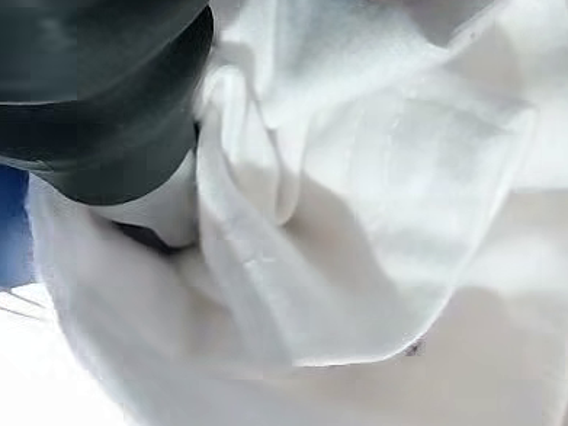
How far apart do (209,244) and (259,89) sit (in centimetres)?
2.9

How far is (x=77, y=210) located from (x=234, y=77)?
0.039 meters

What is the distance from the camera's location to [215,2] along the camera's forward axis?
7.2cm

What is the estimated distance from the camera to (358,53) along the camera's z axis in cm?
7.9

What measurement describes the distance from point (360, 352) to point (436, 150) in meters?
0.043

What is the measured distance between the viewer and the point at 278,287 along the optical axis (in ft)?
0.267

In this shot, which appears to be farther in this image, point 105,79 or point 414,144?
point 414,144

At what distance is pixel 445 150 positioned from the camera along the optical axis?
0.096 m

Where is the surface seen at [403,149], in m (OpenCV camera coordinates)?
(0.024, -0.013, 0.095)

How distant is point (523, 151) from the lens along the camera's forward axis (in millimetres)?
98

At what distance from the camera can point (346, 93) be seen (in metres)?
0.082

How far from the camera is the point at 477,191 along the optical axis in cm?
9.7

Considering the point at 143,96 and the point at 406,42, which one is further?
the point at 406,42

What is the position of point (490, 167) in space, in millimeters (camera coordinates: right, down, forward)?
(41, -9, 96)

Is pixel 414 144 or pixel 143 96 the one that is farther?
pixel 414 144

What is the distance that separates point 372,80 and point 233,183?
31 millimetres

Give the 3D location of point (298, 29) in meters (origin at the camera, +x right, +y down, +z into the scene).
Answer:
(0.002, -0.031, 0.078)

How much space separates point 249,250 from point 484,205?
51 millimetres

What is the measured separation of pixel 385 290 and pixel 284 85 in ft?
0.148

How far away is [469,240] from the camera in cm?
9.8

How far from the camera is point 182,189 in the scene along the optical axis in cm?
8.2
